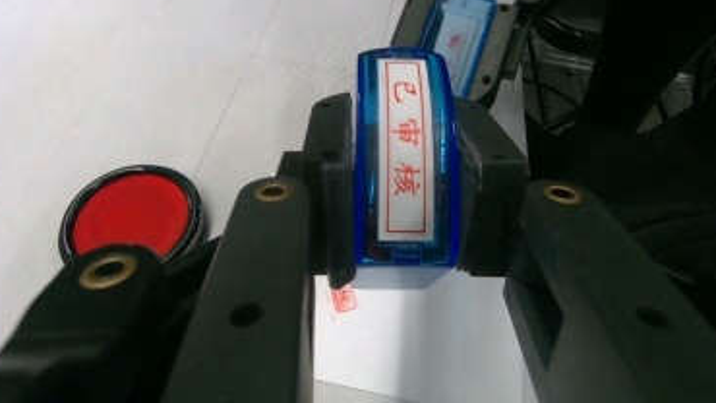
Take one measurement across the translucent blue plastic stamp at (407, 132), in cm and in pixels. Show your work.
True size ~ 5.3 cm
Endpoints: (407, 49), (407, 266)
Apparent size = 266 - 49 = 217 px
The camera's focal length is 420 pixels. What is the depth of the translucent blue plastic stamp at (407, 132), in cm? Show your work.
Distance = focal length * true size / apparent size = 420 * 5.3 / 217 = 10.3 cm
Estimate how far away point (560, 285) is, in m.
0.064
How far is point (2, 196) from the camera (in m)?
0.226
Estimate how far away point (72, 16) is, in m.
0.316
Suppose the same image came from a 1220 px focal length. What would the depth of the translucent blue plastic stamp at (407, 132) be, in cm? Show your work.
Distance = focal length * true size / apparent size = 1220 * 5.3 / 217 = 29.8 cm
